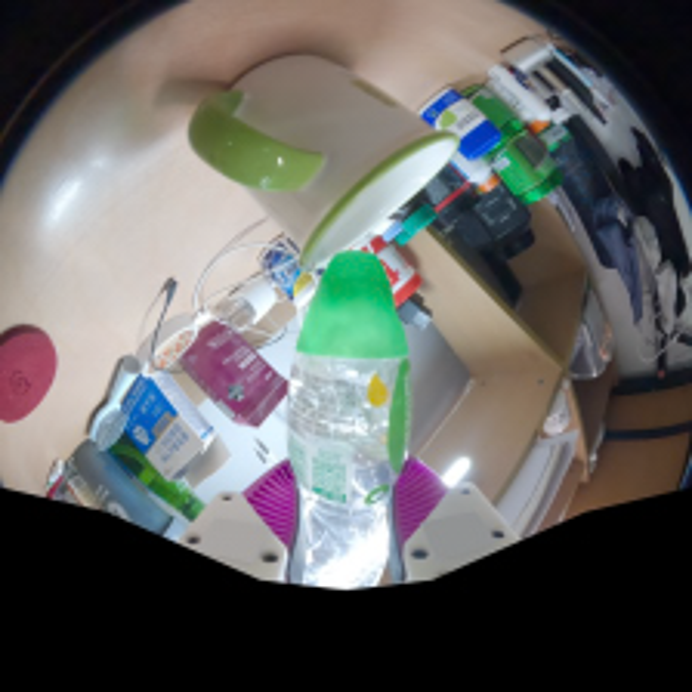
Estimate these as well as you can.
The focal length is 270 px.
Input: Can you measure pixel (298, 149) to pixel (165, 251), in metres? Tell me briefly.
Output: The Euclidean distance from pixel (298, 149) to pixel (165, 251) measures 0.151 metres.
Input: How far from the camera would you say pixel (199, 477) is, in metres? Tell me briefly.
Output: The distance between the lens and pixel (199, 477) is 0.302 metres.
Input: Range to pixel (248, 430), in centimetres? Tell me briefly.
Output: Relative to the camera, pixel (248, 430) sits at a depth of 53.9 centimetres.
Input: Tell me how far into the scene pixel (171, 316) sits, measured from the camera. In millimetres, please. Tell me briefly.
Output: The estimated depth of pixel (171, 316) from the camera is 246 millimetres.
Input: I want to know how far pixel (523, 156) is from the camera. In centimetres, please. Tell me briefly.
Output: The camera is separated from pixel (523, 156) by 21.1 centimetres.
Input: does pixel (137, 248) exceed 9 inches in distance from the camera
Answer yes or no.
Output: No
